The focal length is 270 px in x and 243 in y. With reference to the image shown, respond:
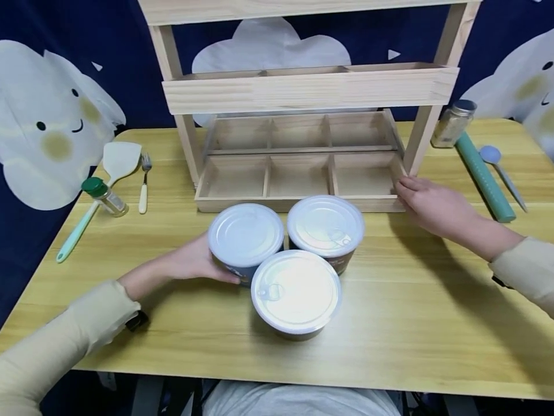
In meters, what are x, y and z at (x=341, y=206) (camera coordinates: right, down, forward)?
(0.090, -0.003, 0.380)

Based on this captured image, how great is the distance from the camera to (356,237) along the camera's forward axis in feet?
1.175

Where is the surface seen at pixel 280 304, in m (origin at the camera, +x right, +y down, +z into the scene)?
(0.003, 0.123, 0.313)

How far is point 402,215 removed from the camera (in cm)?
51.2

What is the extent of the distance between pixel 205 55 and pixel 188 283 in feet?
1.691

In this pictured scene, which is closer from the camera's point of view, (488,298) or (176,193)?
(488,298)

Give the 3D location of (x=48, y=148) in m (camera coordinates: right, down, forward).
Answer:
(-0.456, -0.131, 0.522)

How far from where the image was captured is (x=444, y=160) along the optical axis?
59.2cm

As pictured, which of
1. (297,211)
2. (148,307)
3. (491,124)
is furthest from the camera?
(491,124)

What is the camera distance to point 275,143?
0.677m

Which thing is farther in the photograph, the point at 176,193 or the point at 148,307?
the point at 176,193

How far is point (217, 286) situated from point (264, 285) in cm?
14.9

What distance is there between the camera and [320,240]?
14.21 inches

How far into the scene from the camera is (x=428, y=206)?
0.399 metres

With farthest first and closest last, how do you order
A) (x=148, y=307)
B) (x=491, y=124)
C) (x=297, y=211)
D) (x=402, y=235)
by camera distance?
(x=491, y=124), (x=402, y=235), (x=148, y=307), (x=297, y=211)

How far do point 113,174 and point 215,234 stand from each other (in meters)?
0.397

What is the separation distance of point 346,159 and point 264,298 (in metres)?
0.383

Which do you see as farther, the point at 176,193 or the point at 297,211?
the point at 176,193

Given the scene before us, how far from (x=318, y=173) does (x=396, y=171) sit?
15.4 centimetres

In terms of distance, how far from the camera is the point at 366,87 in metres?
0.370

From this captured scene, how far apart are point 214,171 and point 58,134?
329 millimetres

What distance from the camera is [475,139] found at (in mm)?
616

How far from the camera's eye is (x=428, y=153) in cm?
60.9
